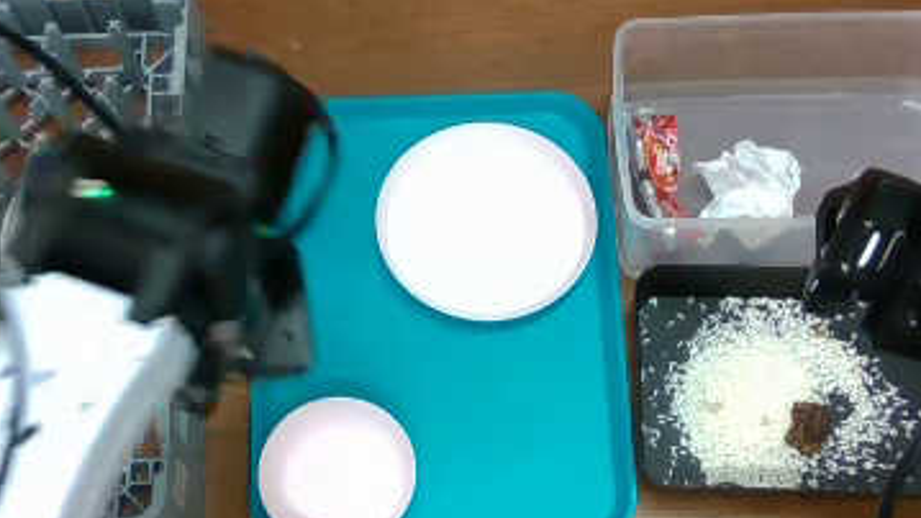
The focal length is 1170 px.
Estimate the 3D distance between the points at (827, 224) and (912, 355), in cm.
9.1
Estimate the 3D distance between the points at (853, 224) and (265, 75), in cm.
26.5
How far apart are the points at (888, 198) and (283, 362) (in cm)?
30.8
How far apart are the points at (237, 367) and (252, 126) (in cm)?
15.2
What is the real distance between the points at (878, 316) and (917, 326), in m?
0.018
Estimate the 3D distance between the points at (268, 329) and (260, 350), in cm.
1.2
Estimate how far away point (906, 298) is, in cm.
49.7
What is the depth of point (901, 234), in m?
0.497
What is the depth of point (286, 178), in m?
0.546
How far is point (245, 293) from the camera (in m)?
0.503
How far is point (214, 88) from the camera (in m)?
0.524
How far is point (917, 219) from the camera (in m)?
0.487
